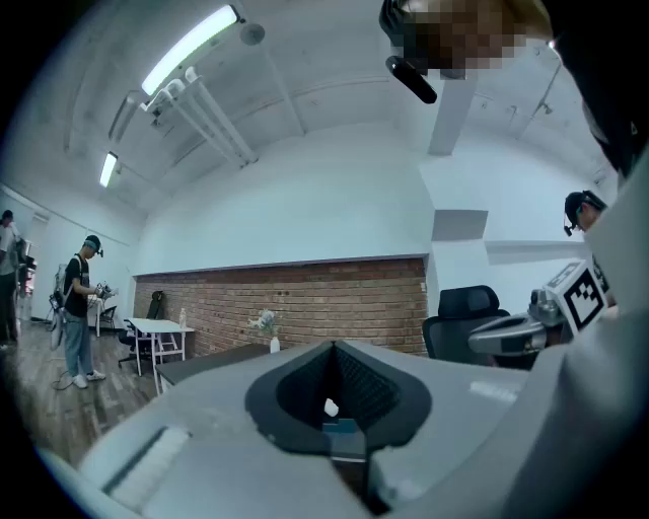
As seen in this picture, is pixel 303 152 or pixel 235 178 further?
pixel 235 178

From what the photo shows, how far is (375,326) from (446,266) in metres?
0.604

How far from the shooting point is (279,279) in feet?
4.095

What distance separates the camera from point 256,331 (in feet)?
3.849

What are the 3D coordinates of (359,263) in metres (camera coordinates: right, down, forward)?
(0.240, 0.010, 1.121)

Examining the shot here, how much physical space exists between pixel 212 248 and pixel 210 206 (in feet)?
2.199

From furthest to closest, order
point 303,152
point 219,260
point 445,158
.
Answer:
point 303,152
point 219,260
point 445,158

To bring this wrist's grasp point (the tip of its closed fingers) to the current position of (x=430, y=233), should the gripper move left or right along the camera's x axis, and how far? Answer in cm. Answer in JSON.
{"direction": "right", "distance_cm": 64.2}

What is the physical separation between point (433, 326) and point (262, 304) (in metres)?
1.240

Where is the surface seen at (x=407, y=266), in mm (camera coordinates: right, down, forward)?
(576, 31, 1029)

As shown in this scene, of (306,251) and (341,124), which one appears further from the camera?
(341,124)

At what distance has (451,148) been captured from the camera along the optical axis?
76.6 centimetres

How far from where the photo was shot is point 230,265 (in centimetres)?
125.5

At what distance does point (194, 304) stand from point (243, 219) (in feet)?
3.936

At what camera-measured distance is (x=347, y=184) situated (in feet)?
3.810

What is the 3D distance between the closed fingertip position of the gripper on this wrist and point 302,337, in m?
1.111

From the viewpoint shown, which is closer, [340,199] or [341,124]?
[340,199]

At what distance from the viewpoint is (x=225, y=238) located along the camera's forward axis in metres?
1.358

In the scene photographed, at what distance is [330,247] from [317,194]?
0.498m

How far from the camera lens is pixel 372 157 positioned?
1.182m

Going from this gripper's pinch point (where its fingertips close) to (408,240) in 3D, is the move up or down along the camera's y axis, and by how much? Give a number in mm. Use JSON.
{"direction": "up", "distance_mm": 193}

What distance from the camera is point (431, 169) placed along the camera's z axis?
2.639 ft

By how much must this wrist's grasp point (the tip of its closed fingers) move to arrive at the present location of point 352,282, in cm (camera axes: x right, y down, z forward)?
(17.6, 9.7, 98.8)

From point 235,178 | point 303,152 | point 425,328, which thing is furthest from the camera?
point 235,178

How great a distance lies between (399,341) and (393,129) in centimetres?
197.3

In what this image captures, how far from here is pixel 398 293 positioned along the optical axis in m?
0.997

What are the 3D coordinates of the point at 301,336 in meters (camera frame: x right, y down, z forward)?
(-0.192, 0.562, 1.079)
